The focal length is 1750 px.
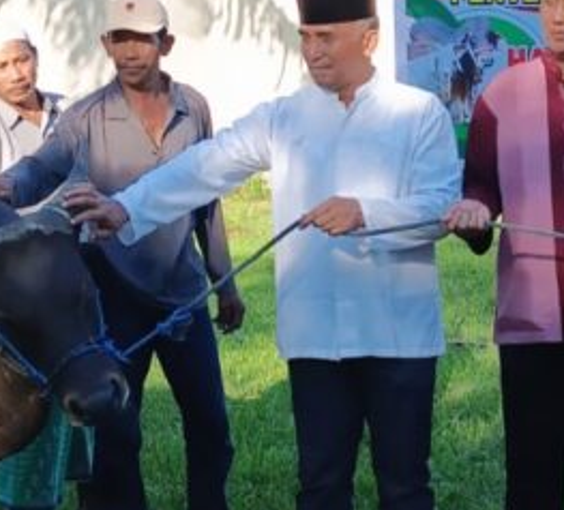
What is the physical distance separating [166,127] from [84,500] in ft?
5.03

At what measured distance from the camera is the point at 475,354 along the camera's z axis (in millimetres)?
9380

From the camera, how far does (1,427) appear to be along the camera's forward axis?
212 inches

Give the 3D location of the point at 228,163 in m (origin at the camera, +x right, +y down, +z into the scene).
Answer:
(-0.16, -0.28, 5.31)

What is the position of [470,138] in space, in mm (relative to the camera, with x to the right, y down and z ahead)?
(557, -345, 5139)

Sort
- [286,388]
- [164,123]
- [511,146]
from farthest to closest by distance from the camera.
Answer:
[286,388] → [164,123] → [511,146]

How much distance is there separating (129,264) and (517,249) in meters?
1.47

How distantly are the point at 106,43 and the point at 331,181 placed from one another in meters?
1.17

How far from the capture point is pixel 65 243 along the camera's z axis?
5.21m

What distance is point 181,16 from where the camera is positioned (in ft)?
55.7

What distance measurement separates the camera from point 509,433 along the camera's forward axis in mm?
5083

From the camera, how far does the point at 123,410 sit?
511 cm

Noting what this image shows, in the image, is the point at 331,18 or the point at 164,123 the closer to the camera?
the point at 331,18

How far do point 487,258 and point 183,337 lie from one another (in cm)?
660

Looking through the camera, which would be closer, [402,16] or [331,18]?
[331,18]

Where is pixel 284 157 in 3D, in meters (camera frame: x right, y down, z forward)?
(0.01, -0.29, 5.26)

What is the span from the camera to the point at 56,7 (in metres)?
18.1

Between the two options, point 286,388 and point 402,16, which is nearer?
point 286,388

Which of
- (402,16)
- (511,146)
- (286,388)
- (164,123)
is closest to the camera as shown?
(511,146)

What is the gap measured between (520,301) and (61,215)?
1.39m

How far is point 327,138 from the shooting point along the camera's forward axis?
16.9 feet

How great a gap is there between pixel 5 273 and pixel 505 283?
1456mm

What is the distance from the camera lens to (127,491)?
6040 mm
